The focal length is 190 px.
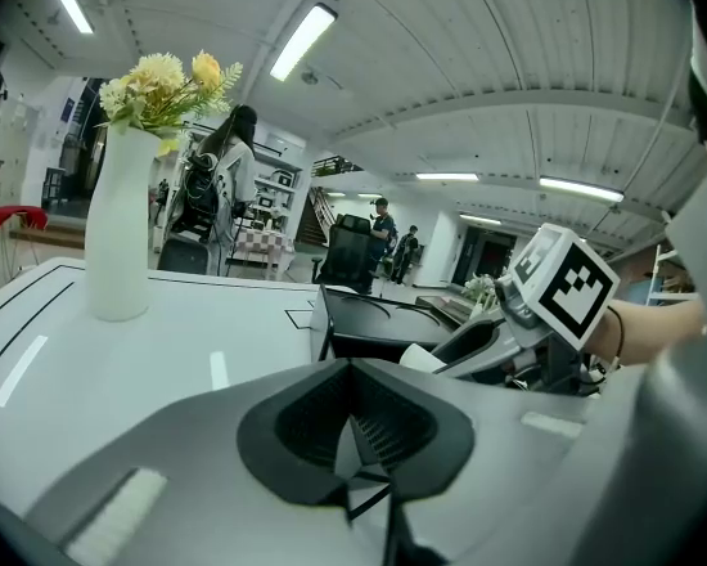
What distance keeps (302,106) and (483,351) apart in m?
3.982

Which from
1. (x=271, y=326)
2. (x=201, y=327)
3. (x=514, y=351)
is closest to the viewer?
(x=514, y=351)

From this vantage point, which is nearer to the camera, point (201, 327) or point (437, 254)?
point (201, 327)

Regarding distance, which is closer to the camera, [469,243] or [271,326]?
[271,326]

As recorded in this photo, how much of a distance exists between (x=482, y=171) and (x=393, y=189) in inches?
93.84

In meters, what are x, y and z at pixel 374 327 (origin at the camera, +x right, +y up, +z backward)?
(0.028, -0.058, -0.250)

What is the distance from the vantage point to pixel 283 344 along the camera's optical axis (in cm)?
26.8

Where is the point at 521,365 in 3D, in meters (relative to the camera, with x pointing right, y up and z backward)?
(0.134, -0.069, -0.122)

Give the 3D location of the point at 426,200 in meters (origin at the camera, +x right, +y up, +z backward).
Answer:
(1.949, 2.198, -4.706)

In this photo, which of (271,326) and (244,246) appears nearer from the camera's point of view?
(271,326)

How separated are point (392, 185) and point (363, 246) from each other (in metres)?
3.491

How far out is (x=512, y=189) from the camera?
2.878 meters

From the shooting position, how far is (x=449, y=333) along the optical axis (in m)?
0.294

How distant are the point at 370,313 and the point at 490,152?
11.987 feet

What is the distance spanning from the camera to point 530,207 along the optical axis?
11.031 ft

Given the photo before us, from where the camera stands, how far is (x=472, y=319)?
0.216 meters

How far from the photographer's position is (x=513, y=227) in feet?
13.284

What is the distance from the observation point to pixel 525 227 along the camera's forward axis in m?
3.797

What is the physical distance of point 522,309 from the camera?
0.134m

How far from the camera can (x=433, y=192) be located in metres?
4.607

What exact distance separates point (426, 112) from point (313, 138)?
7.822 ft

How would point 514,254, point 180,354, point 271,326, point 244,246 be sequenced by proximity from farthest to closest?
point 514,254, point 244,246, point 271,326, point 180,354

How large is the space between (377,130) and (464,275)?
415.2 centimetres
